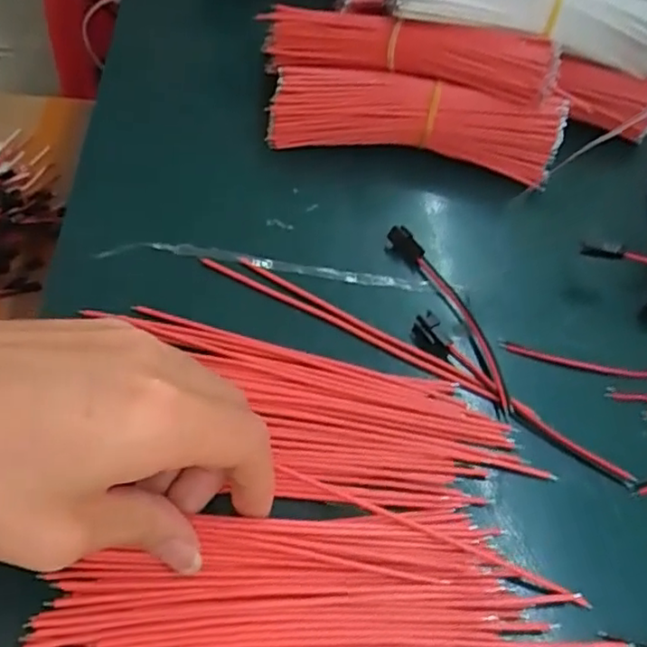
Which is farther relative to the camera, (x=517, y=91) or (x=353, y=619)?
(x=517, y=91)

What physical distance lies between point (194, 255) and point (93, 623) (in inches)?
6.12

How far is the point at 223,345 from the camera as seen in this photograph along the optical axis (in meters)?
0.27

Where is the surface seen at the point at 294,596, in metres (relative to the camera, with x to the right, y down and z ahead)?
(-0.010, 0.089, 0.214)

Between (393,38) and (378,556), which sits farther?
(393,38)

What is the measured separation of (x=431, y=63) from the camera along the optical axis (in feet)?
1.11

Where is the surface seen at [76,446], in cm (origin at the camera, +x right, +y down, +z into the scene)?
(-6.0, 3.0, 16.0)

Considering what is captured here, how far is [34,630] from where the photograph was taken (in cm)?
20.4

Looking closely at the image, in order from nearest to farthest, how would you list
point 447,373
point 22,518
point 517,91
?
point 22,518 < point 447,373 < point 517,91

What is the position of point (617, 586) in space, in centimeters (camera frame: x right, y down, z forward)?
(10.0, 9.0, 22.6)

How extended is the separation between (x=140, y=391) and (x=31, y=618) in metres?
0.09

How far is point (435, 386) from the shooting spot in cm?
26.6

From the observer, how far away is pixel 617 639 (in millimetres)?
216

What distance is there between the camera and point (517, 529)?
0.24 m

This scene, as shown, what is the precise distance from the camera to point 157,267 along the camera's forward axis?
300mm

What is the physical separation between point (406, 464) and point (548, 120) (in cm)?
18.9

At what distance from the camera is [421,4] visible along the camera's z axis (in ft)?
1.08

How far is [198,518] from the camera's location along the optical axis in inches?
8.68

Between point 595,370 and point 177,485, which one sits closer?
point 177,485

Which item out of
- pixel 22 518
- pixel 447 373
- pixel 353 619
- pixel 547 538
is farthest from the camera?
pixel 447 373

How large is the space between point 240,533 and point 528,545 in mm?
101

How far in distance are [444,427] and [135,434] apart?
13.2cm

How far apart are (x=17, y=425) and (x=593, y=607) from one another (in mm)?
188
